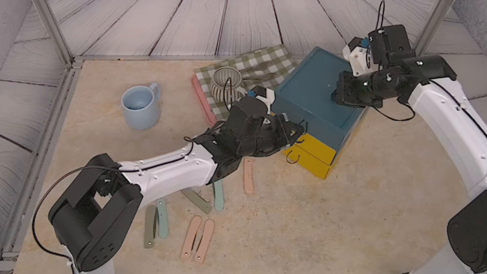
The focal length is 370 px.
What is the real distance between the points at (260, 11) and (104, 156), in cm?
76.5
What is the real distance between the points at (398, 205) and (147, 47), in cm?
87.3
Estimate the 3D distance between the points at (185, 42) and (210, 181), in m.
0.669
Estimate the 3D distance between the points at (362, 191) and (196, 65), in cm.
61.9
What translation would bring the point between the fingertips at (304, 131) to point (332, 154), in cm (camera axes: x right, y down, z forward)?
7.0, 5.5, 1.8
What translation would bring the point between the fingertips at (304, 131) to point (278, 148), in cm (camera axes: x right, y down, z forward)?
-6.9, 2.7, -7.2
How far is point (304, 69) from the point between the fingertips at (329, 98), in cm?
10.4
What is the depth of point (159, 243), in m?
0.851
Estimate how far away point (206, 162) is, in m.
0.611
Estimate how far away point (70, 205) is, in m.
0.494
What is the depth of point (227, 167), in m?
0.652
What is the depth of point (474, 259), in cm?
46.8
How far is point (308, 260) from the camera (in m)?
0.822
